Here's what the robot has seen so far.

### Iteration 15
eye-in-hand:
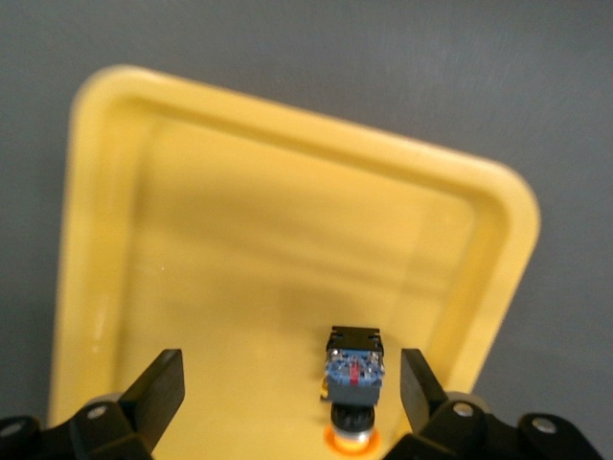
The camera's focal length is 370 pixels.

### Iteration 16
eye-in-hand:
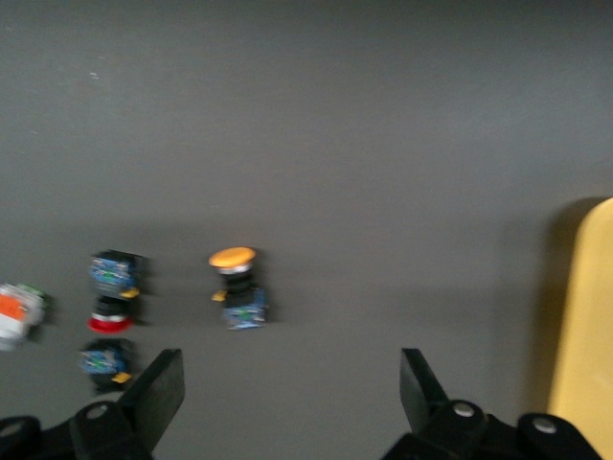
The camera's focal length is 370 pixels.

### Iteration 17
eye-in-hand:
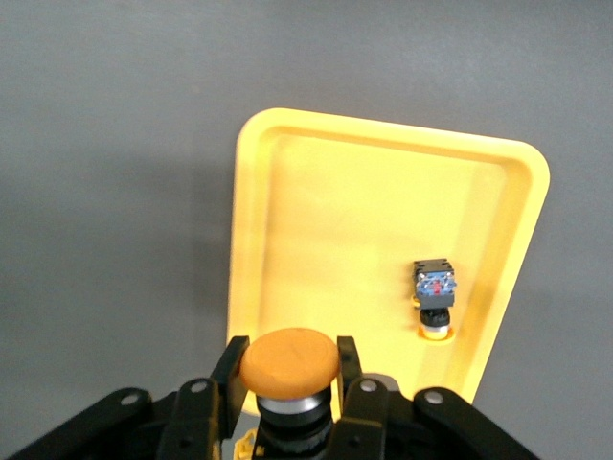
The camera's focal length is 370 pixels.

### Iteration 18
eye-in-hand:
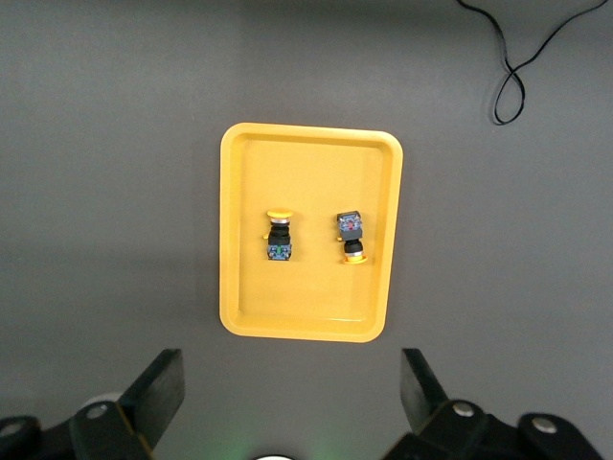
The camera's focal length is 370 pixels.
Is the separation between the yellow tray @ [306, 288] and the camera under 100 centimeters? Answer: yep
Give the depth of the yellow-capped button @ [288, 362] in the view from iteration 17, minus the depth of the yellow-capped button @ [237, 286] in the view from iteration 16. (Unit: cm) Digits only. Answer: -22.5
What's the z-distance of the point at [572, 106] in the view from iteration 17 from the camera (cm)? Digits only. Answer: 31.3
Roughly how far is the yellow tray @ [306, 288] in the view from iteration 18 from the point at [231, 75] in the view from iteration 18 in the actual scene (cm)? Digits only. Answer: 35.1
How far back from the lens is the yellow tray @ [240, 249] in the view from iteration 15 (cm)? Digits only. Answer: 24.8
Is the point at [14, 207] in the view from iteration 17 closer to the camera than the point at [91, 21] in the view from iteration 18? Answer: yep
